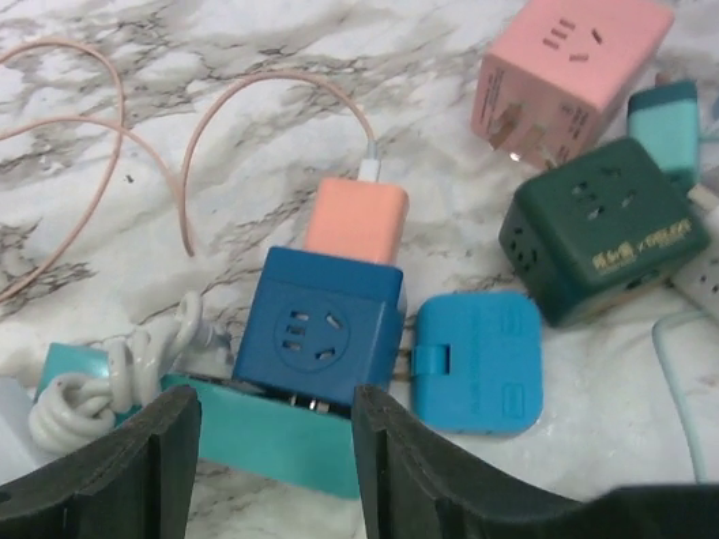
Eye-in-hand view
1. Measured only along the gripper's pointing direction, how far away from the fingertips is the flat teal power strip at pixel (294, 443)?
2.3 cm.
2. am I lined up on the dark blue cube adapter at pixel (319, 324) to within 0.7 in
No.
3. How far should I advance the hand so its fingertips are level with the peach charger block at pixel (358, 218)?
10.8 cm.
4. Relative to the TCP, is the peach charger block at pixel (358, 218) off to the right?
Yes.
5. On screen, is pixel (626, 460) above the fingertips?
No.
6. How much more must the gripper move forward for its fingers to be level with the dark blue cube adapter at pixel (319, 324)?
5.9 cm.
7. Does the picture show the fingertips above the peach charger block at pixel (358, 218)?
No.
